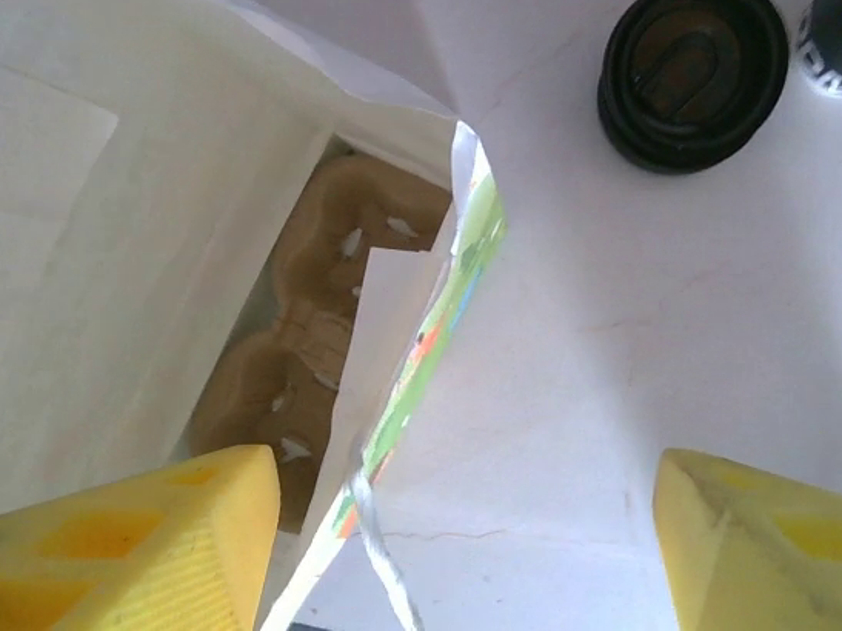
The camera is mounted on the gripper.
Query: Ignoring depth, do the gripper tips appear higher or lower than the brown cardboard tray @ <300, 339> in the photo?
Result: lower
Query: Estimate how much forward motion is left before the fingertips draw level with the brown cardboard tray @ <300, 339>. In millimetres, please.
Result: roughly 224 millimetres
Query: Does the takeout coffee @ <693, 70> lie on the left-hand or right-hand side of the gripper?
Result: right
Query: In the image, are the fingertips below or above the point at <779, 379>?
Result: below
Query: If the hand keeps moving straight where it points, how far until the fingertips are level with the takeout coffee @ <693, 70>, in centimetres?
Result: roughly 26 centimetres
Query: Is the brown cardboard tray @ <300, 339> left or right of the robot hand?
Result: left
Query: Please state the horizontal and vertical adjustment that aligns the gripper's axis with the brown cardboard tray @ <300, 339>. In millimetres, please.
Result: 96 millimetres to the left; 126 millimetres down
